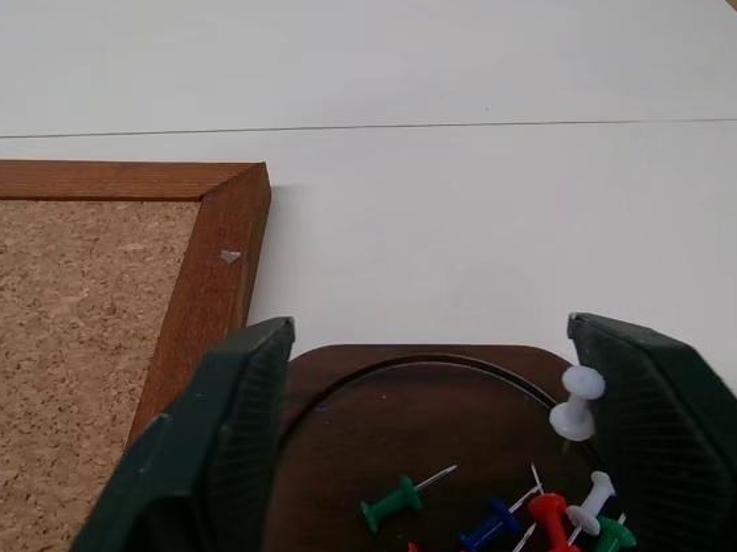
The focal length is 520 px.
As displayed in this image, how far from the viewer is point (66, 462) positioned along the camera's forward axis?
0.424 ft

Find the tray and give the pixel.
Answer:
(359, 418)

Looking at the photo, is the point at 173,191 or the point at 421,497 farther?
the point at 173,191

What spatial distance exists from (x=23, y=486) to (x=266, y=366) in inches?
3.57

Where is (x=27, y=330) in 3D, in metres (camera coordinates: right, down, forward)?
(-0.101, 0.016, 0.153)

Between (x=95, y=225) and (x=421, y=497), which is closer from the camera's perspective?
(x=421, y=497)

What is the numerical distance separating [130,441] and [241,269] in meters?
0.058

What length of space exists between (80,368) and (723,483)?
5.89 inches

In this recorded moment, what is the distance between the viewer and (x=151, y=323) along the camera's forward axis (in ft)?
0.506

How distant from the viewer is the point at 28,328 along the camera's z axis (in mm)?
154

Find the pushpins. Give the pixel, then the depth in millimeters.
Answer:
(492, 530), 126 millimeters

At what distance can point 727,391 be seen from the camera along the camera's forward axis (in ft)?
0.218

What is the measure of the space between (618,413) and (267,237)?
12.4cm

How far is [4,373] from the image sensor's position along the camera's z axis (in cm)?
14.5

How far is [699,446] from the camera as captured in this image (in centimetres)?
6.2

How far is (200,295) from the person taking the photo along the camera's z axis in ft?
0.515

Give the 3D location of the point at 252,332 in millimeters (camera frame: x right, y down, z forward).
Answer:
(-21, 10, 94)

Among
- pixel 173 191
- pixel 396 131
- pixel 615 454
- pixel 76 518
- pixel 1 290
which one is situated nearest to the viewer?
pixel 615 454

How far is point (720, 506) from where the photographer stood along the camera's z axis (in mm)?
59
